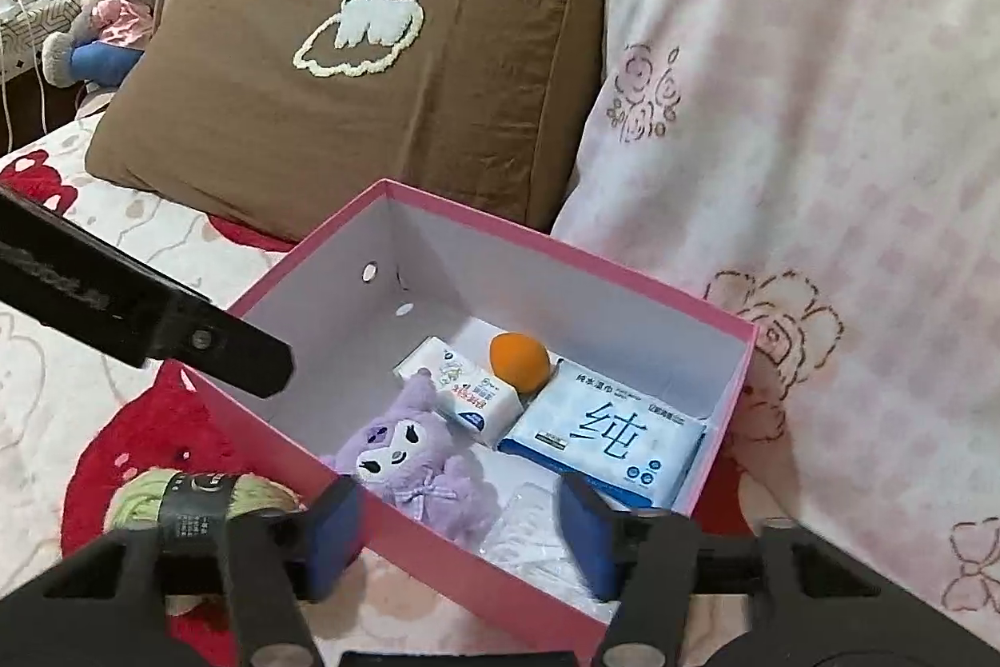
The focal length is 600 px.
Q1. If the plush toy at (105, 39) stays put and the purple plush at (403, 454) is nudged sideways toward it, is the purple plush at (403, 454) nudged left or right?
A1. left

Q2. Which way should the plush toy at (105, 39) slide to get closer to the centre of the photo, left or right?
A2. right

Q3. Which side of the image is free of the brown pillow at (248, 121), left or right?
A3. right

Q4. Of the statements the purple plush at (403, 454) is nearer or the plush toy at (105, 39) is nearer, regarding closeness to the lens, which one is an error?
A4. the plush toy is nearer

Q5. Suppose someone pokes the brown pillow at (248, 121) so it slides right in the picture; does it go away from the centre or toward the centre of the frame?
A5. toward the centre

